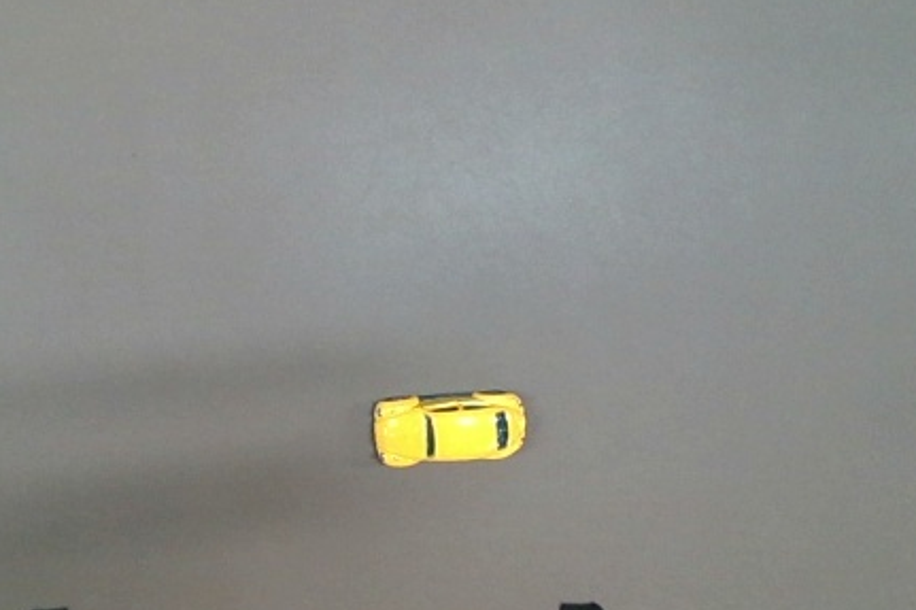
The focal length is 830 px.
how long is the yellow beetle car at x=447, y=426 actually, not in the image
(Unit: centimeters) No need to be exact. 11 centimeters
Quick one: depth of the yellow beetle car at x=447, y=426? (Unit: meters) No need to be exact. 0.56 meters
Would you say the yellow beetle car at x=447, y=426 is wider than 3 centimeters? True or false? True
